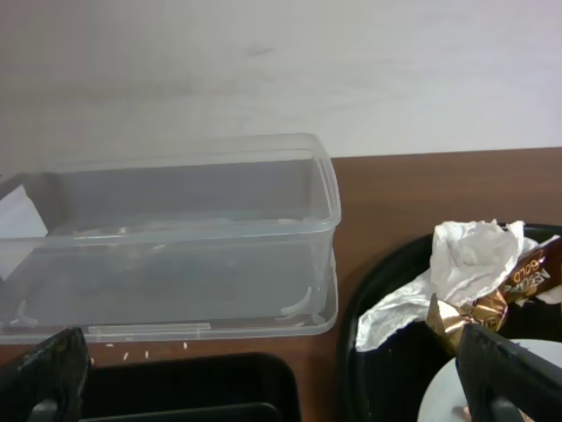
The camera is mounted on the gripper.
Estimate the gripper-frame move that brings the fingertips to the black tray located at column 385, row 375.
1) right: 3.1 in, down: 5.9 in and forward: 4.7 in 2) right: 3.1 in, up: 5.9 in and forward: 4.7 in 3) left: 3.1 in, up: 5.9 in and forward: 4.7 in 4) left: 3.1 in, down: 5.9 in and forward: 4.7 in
1) right: 3.1 in, down: 5.9 in and forward: 4.7 in
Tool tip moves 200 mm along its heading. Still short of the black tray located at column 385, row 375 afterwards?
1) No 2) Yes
1) No
